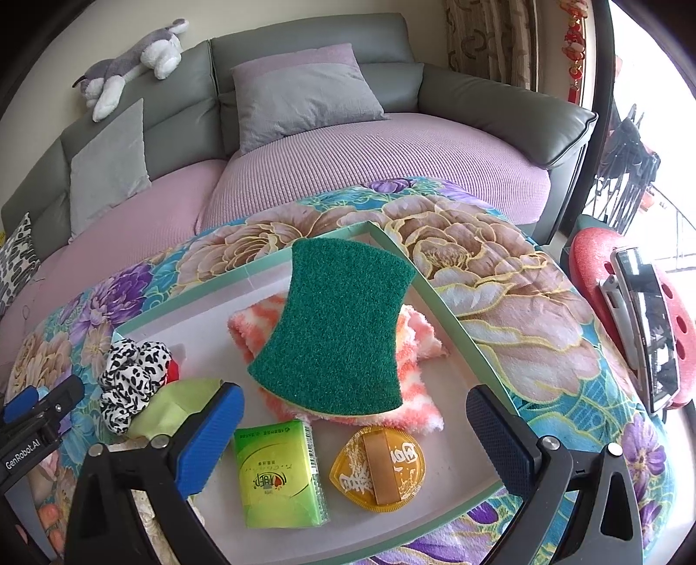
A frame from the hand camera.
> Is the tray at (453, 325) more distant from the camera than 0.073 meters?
yes
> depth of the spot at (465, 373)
16.2 centimeters
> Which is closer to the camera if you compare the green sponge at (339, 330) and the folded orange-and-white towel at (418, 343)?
the green sponge
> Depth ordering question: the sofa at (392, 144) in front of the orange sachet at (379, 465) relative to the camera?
no
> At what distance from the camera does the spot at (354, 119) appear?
58.7 centimeters
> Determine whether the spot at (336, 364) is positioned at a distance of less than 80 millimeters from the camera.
no
